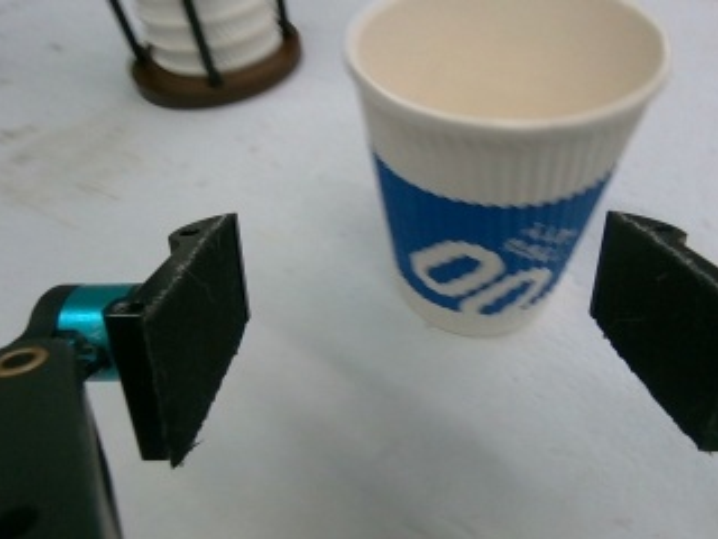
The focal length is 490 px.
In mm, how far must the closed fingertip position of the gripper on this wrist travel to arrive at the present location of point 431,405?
55

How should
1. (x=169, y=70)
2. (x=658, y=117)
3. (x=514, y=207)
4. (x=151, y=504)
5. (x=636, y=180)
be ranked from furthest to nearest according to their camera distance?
(x=169, y=70) > (x=658, y=117) > (x=636, y=180) > (x=151, y=504) > (x=514, y=207)

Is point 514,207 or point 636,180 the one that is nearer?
point 514,207

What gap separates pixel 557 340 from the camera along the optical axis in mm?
164

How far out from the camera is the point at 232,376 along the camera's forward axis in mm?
167

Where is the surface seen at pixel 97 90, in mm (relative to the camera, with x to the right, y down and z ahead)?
(-163, -112, 310)

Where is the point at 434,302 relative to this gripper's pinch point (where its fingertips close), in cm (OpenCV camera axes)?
(1.0, 0.2, 4.5)

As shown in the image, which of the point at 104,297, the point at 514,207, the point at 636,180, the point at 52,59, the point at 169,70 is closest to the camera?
the point at 104,297

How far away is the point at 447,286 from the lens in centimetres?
14.5

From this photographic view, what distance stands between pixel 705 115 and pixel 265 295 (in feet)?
0.767

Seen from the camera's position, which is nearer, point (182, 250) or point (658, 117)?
point (182, 250)

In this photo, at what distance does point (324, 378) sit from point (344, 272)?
0.151ft

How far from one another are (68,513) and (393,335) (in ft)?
0.428

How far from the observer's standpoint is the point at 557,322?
16.8cm

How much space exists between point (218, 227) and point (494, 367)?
0.104 meters

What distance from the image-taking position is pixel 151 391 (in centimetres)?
7.5

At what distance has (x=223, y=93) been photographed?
0.275 m

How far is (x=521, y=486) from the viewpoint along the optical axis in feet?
0.446

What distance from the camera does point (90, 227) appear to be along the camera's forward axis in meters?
0.224

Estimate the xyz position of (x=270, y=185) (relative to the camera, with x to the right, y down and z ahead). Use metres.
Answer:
(-0.042, -0.040, 0.232)

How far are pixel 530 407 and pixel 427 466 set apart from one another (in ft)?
0.123

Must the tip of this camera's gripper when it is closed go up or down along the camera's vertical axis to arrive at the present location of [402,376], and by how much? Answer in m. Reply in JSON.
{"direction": "down", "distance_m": 0.027}

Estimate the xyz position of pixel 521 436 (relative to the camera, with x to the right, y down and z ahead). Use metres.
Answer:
(0.049, 0.050, 0.145)

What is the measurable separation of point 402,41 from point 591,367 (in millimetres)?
118

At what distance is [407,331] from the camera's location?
0.565 feet

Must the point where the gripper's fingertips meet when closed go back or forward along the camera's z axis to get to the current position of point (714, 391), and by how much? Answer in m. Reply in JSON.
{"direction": "back", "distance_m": 0.040}
